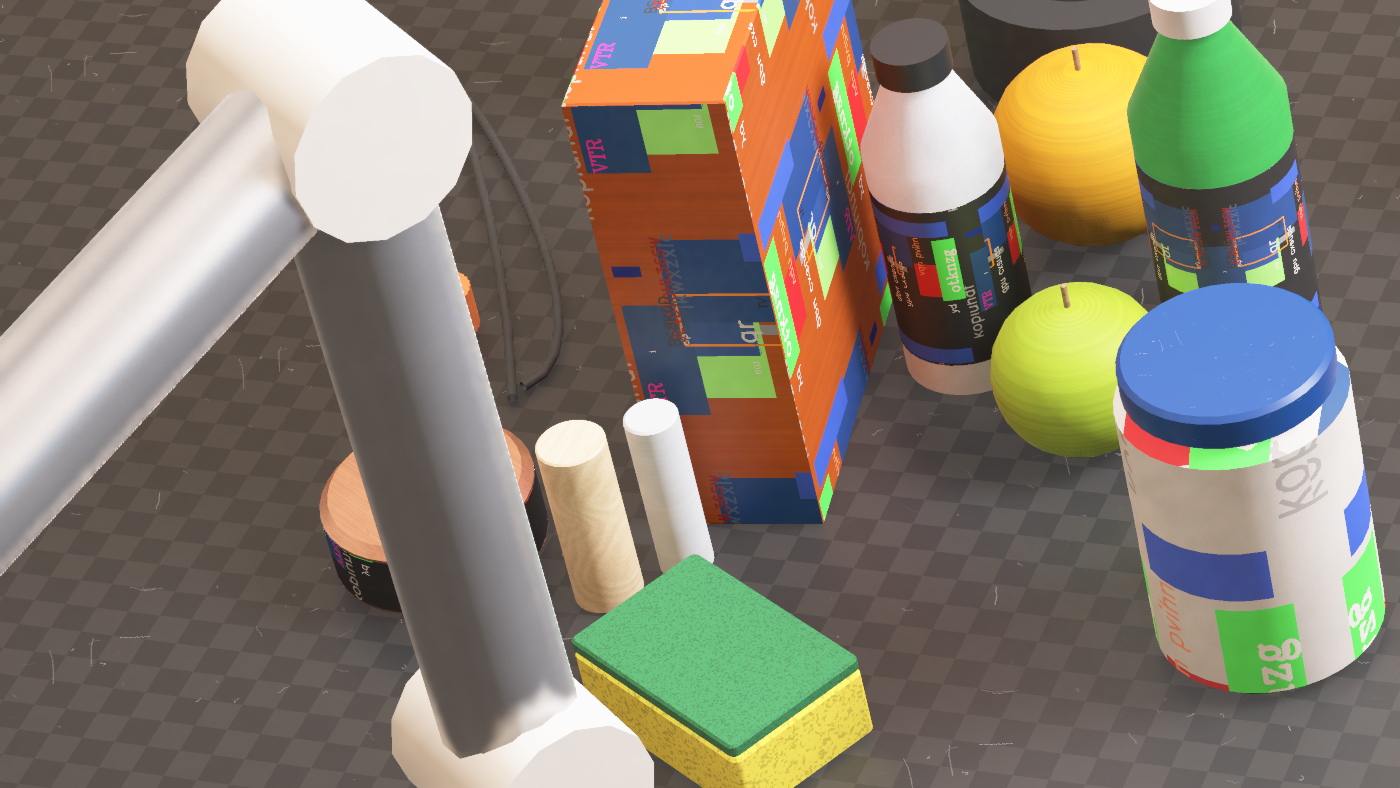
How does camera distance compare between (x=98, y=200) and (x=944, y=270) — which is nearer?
(x=944, y=270)

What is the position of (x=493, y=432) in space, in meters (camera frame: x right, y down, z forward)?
(-0.066, 0.012, 1.878)

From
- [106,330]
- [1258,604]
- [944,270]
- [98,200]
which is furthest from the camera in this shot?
[98,200]

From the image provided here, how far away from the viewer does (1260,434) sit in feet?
6.749

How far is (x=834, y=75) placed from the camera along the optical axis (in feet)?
7.460

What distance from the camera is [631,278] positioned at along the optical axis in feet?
7.206

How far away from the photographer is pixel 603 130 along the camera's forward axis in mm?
2152

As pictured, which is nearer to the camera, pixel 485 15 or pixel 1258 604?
pixel 1258 604

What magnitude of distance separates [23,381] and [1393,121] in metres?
0.818

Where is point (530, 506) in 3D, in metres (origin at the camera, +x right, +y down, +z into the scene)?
(-0.065, 0.043, 2.259)

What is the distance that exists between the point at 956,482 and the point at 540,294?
0.755 ft

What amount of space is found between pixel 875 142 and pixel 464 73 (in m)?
0.340

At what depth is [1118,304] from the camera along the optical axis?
7.325 ft

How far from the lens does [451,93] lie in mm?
1785

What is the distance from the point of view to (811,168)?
224.2 centimetres

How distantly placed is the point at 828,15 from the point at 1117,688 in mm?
296

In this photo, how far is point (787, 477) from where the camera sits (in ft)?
7.365
